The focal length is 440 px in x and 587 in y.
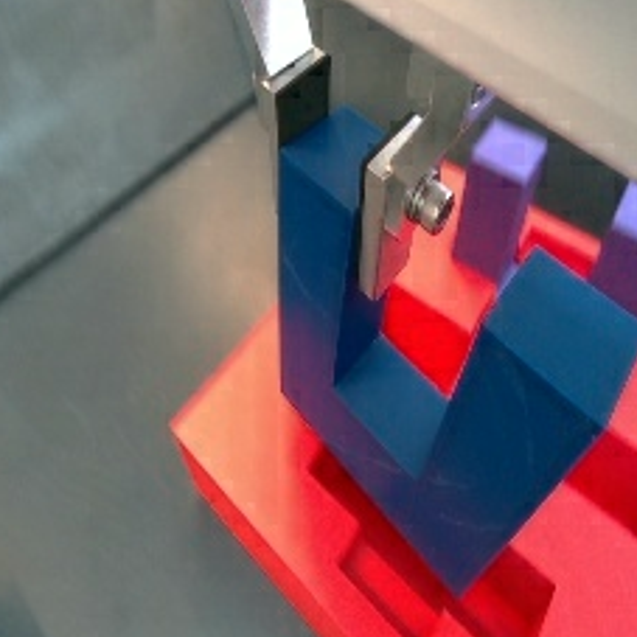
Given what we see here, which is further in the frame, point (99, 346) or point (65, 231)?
point (65, 231)

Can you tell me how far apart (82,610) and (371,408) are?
18.1 cm

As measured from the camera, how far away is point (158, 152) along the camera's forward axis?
41.4 cm

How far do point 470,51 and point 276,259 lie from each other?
28.6 cm

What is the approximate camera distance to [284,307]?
16.7 centimetres

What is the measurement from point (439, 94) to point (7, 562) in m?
0.282

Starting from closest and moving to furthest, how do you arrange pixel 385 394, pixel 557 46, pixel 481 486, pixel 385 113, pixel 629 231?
1. pixel 557 46
2. pixel 481 486
3. pixel 385 394
4. pixel 629 231
5. pixel 385 113

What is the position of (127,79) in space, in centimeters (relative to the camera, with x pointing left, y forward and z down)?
(17.8, 40.6, -16.8)

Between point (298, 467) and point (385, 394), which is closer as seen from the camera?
point (385, 394)

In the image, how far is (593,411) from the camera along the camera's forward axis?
94 millimetres

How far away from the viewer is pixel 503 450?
113 mm

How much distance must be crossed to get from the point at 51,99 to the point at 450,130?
0.387m

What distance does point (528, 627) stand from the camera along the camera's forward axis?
19.5 cm

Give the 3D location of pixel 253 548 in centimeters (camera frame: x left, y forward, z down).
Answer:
(3.3, 22.1, 8.8)

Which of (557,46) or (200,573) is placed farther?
(200,573)

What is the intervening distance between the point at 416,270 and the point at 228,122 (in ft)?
0.914

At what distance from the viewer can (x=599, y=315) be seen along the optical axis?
0.107 metres

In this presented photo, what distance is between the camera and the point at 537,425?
10.3cm

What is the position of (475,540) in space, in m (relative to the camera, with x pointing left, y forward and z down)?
(-0.050, 0.139, 0.053)

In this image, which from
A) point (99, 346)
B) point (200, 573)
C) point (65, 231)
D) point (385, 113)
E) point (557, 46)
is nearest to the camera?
point (557, 46)

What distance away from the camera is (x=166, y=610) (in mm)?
224

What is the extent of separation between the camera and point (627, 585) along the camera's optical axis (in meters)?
0.173

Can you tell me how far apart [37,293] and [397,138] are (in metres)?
0.333
